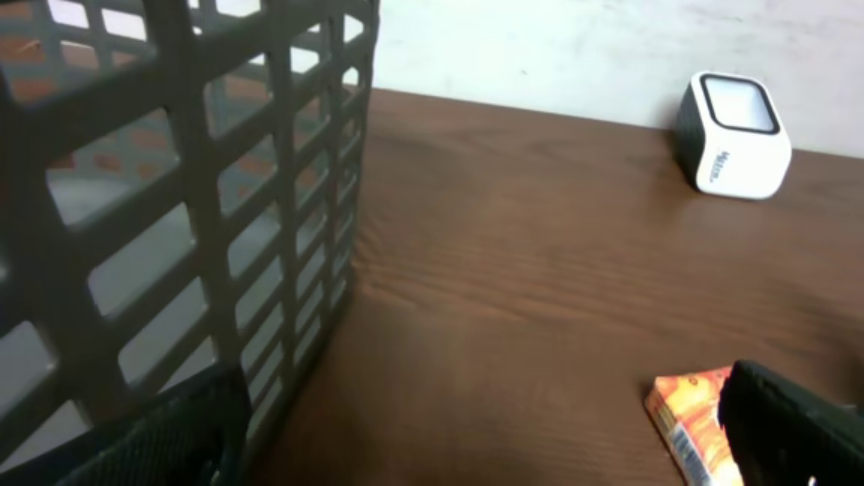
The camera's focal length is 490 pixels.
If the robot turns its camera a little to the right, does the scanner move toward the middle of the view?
Yes
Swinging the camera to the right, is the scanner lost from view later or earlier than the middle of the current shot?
Later
